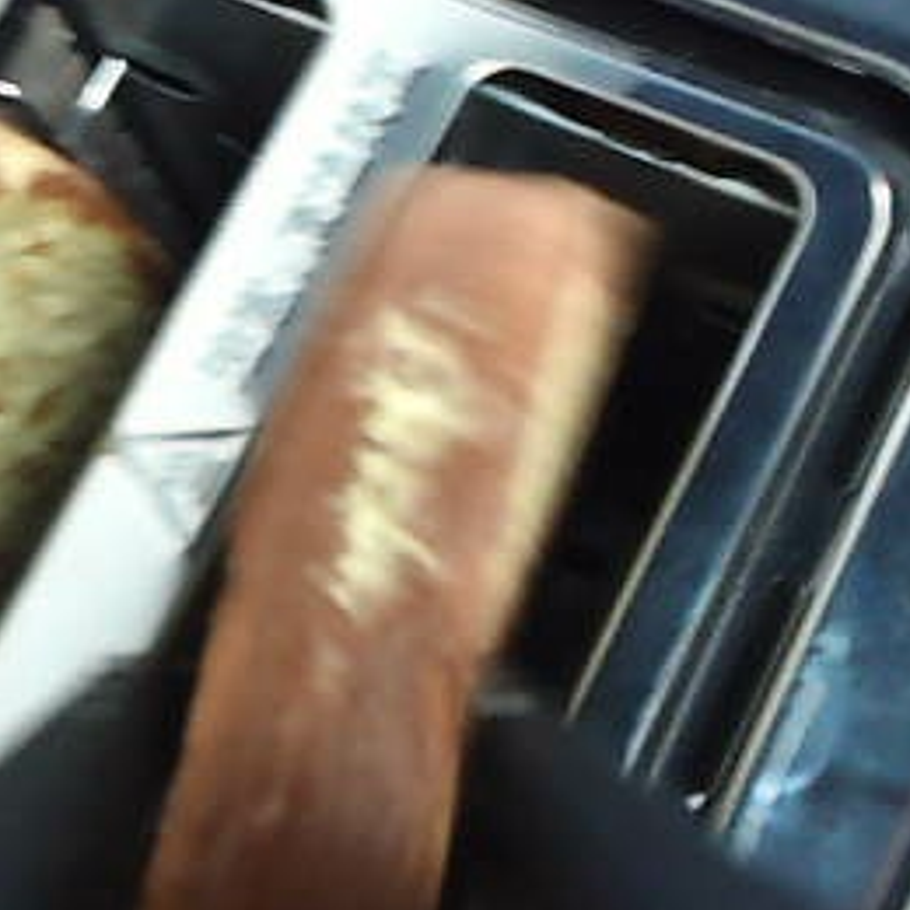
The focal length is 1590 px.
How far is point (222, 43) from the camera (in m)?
0.18
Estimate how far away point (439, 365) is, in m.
0.12
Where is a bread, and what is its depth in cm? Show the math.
Location: (425, 435)
Edges: (203, 662), (461, 742)
Size in the image = √((461 − 203)² + (742 − 662)²) = 270 px
Real size ≈ 1.8 cm
Distance from the camera = focal length × real size ÷ size in the image = 1590 × 1.8 ÷ 270 = 10.6 cm
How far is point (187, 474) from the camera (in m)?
0.17
